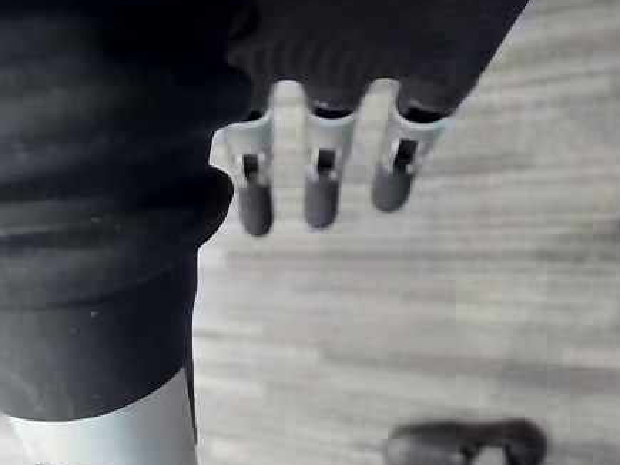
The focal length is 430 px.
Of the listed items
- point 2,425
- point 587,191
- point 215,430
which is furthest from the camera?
point 2,425

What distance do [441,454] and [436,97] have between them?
24.18 inches

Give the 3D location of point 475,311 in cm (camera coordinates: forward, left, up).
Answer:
(60.6, -23.3, -11.2)

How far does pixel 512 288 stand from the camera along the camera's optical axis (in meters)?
0.589

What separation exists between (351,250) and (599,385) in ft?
1.241

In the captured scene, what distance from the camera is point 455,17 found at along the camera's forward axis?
9.0 centimetres

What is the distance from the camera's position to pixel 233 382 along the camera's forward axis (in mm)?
779

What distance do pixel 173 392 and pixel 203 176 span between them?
0.040 metres

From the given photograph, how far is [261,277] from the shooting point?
0.753m

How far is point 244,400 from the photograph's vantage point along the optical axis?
768mm

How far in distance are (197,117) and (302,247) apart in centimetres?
65.7

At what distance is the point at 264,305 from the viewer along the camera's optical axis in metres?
0.750

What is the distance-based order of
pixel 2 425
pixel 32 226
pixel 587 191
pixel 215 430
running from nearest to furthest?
pixel 32 226, pixel 587 191, pixel 215 430, pixel 2 425

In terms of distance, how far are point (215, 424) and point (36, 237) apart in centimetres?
84.1

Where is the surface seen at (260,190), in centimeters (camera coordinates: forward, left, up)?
(16.7, 2.0, 1.6)

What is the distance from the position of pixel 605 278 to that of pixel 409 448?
0.356m

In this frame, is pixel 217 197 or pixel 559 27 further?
pixel 559 27

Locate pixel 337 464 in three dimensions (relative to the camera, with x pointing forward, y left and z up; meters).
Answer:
(0.682, -0.043, -0.383)

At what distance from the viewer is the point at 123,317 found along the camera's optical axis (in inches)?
2.48

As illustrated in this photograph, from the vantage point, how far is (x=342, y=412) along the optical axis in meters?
0.681

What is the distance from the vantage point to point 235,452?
77.5cm

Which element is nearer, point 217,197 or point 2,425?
point 217,197

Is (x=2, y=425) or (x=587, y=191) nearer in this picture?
(x=587, y=191)
